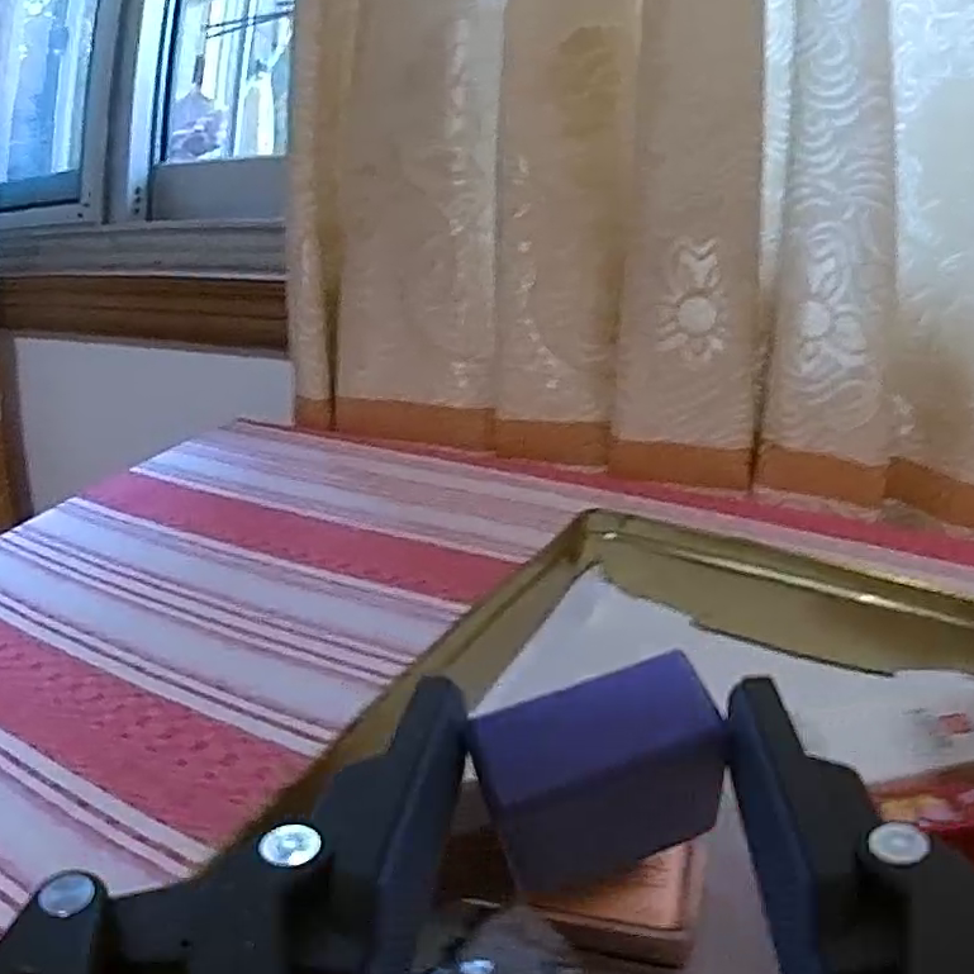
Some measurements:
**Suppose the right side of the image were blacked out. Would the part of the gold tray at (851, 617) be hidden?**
Yes

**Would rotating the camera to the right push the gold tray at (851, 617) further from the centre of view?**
No

